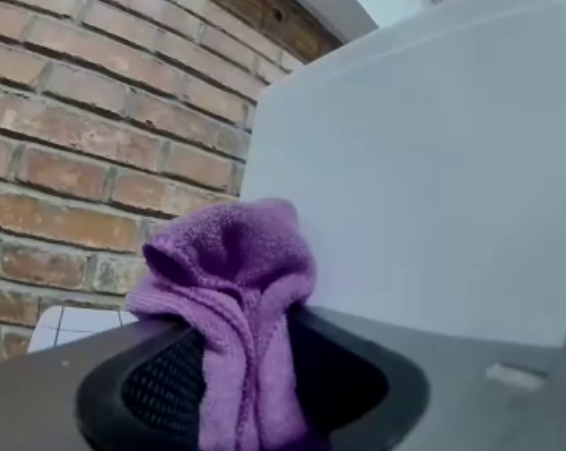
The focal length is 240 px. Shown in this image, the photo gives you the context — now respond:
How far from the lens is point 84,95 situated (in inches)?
8.47

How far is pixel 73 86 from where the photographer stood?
0.203 metres

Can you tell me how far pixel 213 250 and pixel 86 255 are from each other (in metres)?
0.274

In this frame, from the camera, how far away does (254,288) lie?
9.3 cm

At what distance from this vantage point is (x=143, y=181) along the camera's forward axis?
0.286m

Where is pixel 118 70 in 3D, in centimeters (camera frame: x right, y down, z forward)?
(-22.3, -21.1, 23.8)

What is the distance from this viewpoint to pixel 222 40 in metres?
0.343

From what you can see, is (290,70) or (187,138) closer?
(187,138)

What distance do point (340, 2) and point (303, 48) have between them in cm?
14.3

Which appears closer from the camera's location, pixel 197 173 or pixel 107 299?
pixel 107 299

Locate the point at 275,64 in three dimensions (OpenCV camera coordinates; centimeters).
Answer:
(-0.8, -33.4, 43.1)

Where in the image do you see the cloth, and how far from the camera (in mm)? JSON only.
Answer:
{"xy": [230, 285], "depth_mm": 87}

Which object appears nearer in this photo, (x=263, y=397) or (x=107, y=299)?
(x=263, y=397)

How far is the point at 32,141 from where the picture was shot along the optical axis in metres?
0.181

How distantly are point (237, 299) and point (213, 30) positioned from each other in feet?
1.487

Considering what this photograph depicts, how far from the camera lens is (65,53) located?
0.604 ft

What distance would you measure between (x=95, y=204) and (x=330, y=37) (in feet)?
2.306

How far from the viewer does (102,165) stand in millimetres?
245
